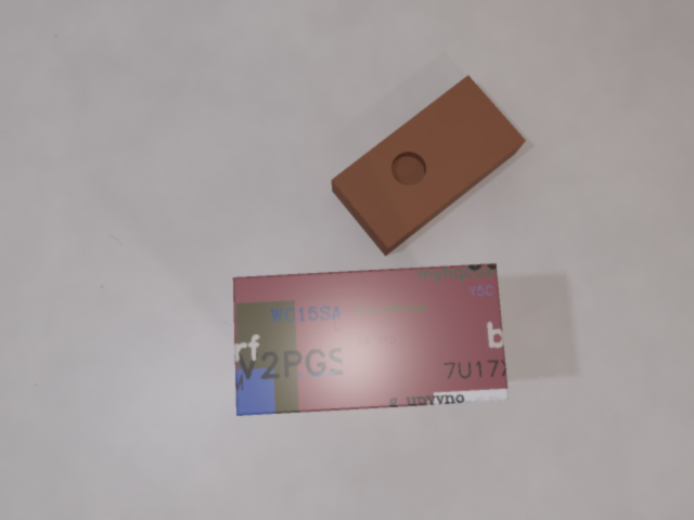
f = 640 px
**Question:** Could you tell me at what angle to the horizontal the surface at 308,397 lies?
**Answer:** 0°

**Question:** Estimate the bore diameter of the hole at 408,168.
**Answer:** 2 cm

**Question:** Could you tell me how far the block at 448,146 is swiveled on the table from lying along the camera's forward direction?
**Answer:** 50°

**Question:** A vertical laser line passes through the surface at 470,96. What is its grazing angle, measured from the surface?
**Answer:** 90°

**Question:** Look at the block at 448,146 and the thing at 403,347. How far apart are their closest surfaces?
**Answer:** 3 cm

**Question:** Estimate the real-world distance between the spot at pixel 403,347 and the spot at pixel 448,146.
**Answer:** 17 cm

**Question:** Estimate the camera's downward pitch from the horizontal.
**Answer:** 81°

